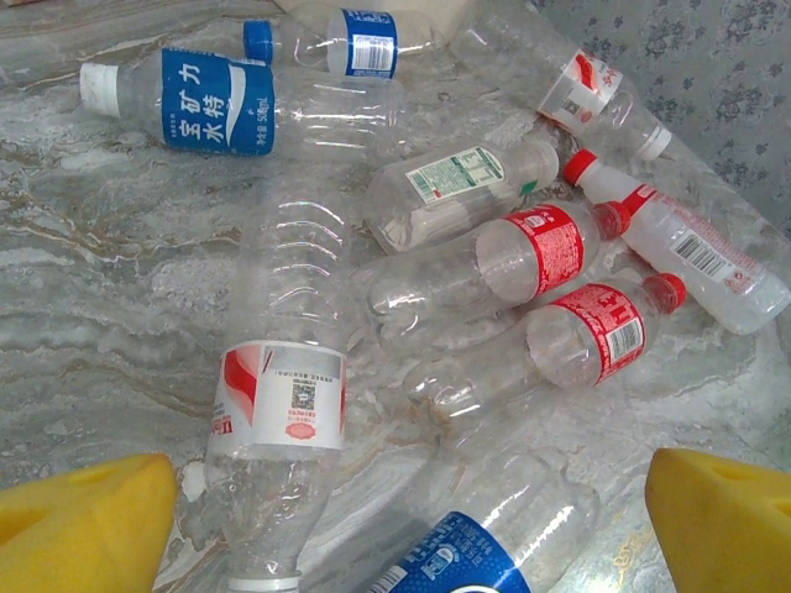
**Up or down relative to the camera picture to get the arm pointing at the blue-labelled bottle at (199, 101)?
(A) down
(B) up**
B

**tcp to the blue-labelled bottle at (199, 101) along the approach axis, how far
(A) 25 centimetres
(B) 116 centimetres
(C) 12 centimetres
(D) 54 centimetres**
A

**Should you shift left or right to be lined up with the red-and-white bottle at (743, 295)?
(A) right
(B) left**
A

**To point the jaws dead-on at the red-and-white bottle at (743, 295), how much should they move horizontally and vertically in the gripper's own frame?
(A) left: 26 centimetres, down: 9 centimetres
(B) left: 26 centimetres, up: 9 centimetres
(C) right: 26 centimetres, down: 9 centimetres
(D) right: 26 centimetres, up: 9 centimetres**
C

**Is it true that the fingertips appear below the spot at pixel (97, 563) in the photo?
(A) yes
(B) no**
B

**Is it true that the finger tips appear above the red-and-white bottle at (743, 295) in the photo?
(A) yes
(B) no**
B

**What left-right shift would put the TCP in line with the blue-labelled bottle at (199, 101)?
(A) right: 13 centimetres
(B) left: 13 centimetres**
B

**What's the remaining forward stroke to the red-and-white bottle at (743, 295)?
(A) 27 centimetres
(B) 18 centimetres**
A

